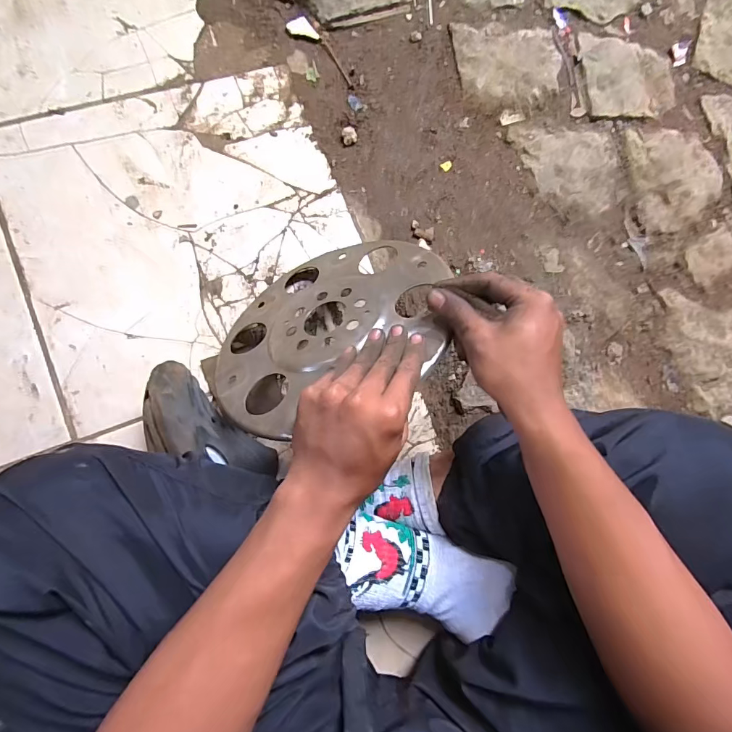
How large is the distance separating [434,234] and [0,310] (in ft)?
1.757

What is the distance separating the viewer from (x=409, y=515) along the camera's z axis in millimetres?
421

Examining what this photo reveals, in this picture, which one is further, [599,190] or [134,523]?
[599,190]

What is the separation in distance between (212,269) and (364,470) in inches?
13.88

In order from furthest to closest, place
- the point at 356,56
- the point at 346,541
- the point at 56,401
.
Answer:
the point at 356,56
the point at 56,401
the point at 346,541

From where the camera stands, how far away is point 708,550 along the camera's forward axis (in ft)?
1.065

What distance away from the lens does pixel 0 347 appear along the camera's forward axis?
47.2cm

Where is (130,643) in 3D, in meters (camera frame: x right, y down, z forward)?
(-0.156, 0.184, 0.273)

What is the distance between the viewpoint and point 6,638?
254 millimetres

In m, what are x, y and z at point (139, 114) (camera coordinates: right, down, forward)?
(-0.290, -0.322, 0.526)

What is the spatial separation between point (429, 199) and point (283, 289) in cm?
24.5

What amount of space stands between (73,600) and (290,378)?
8.86 inches

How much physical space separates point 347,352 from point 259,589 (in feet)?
0.643

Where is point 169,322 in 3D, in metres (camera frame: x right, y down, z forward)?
(-0.239, -0.053, 0.501)

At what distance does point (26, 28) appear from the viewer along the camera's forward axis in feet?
1.698

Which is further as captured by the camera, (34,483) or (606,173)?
(606,173)

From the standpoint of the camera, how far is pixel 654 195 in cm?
60.1

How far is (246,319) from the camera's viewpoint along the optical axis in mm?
487

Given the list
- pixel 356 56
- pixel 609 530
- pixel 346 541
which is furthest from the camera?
pixel 356 56

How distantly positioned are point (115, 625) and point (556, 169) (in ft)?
2.329

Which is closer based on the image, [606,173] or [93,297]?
[93,297]

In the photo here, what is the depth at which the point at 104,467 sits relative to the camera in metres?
0.311

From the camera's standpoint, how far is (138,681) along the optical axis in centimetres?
26.1
